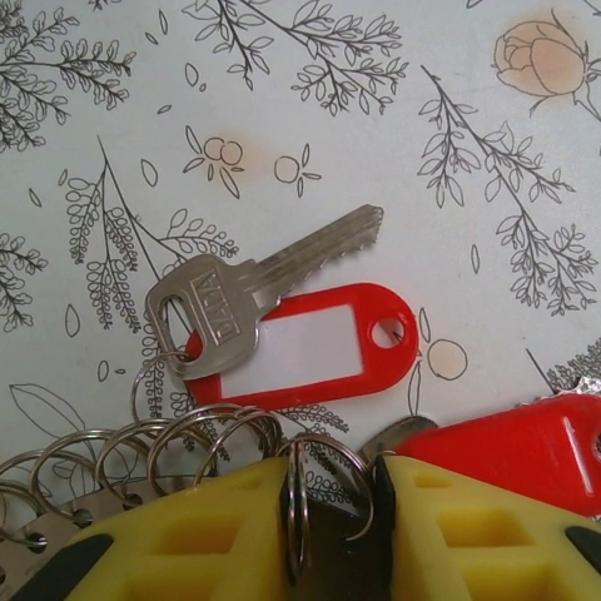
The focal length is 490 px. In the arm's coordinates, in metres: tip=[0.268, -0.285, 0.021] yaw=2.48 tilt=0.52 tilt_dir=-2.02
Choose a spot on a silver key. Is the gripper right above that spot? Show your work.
Silver key: pixel (253, 286)
Spot straight below the gripper: (342, 471)
Offset right in the image ≈ -0.017 m
Offset up in the image ≈ 0.038 m
Image right, in the arm's axes = (cos(yaw), sin(yaw)) = (cos(2.48), sin(2.48)) = (-0.789, 0.614)
Image up, in the arm's axes = (-sin(yaw), cos(yaw)) = (-0.614, -0.789)
Move = offset right × image right + offset up × image up = -0.017 × (-0.789, 0.614) + 0.038 × (-0.614, -0.789) = (-0.010, -0.040) m
New position = tip + move = (0.268, -0.285) + (-0.010, -0.040) = (0.258, -0.325) m
Distance to move = √((-0.010)² + (-0.040)²) = 0.041 m
Lined up (within 0.02 m)? 0.041 ≥ 0.02, so no
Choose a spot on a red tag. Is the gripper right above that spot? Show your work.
Red tag: pixel (301, 348)
Spot straight below the gripper: (342, 471)
Offset right in the image ≈ -0.008 m
Offset up in the image ≈ 0.025 m
Image right, in the arm's axes = (cos(yaw), sin(yaw)) = (cos(2.48), sin(2.48)) = (-0.789, 0.614)
Image up, in the arm's axes = (-sin(yaw), cos(yaw)) = (-0.614, -0.789)
Move = offset right × image right + offset up × image up = -0.008 × (-0.789, 0.614) + 0.025 × (-0.614, -0.789) = (-0.009, -0.025) m
New position = tip + move = (0.268, -0.285) + (-0.009, -0.025) = (0.259, -0.310) m
Distance to move = √((-0.009)² + (-0.025)²) = 0.027 m
Lined up (within 0.02 m)? 0.027 ≥ 0.02, so no
